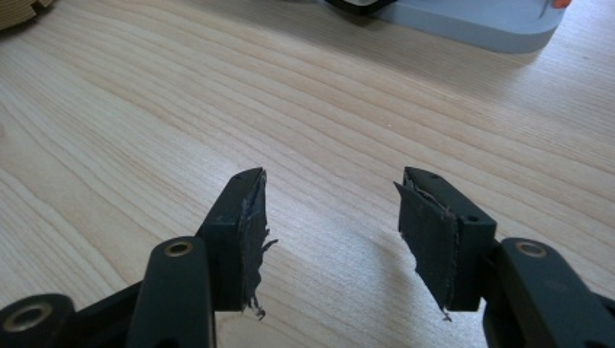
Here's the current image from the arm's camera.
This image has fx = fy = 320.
What depth would a depth sensor at the camera report for the surface at (211, 36)? I need it in millimeters. Reply in plain English. In this image, the depth of the surface at (211, 36) is roughly 206 mm.
What depth would a depth sensor at the camera report for the surface at (274, 266)? I need it in millimeters. Reply in plain English. In this image, the depth of the surface at (274, 266) is roughly 126 mm.
What depth would a depth sensor at the camera report for the surface at (287, 253)? I need it in millimeters. Reply in plain English. In this image, the depth of the surface at (287, 253) is roughly 128 mm.
What depth would a depth sensor at the camera report for the surface at (208, 177)? I need it in millimeters. Reply in plain English. In this image, the depth of the surface at (208, 177) is roughly 150 mm.
What depth would a depth sensor at the camera report for the surface at (589, 141)? I need it in millimeters. Reply in plain English. In this image, the depth of the surface at (589, 141) is roughly 141 mm.
What depth would a depth sensor at the camera report for the surface at (76, 103)? I need it in millimeters. Reply in plain English. In this image, the depth of the surface at (76, 103) is roughly 185 mm.
